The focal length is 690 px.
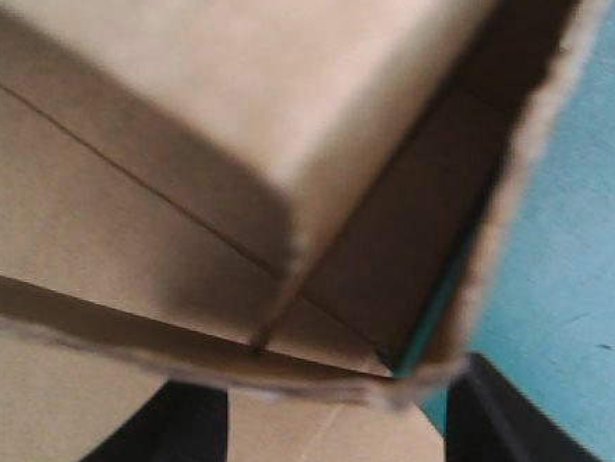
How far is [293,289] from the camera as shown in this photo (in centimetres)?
25.9

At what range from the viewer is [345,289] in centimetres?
25.6

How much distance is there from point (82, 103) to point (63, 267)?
65 millimetres

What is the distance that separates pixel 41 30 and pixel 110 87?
0.04 m

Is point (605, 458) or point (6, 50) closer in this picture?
point (605, 458)

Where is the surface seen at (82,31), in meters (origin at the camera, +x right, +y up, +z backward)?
(-0.090, 0.080, -0.280)

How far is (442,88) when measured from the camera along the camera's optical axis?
0.26 meters

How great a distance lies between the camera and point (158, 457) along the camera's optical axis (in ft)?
0.28

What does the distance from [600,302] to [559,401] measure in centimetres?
3.8

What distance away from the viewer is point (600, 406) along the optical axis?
0.783ft

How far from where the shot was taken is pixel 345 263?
0.844 ft

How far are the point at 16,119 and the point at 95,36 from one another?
47 mm

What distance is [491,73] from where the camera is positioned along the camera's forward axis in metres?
0.25

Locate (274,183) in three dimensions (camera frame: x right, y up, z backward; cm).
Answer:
(-1.3, 1.8, -26.1)

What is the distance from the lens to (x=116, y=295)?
272 mm

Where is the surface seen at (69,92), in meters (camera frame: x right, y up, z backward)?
(-0.096, 0.055, -0.280)

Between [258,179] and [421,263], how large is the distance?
2.72 inches

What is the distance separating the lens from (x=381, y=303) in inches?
10.00

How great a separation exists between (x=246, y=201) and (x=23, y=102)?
10.4cm
